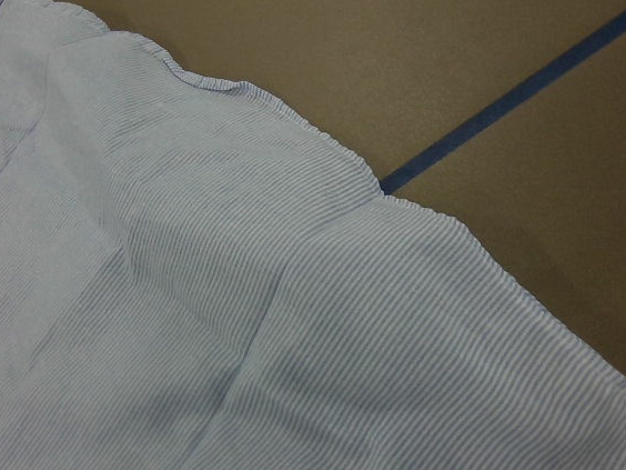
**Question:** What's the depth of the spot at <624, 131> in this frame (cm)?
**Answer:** 24.3

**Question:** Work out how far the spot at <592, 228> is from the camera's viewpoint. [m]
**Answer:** 0.232

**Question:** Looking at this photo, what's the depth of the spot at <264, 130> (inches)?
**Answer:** 12.0

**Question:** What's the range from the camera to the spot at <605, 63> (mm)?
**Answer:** 257

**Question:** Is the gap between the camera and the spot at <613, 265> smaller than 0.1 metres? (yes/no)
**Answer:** No.

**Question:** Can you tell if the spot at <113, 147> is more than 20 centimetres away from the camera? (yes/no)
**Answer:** Yes.

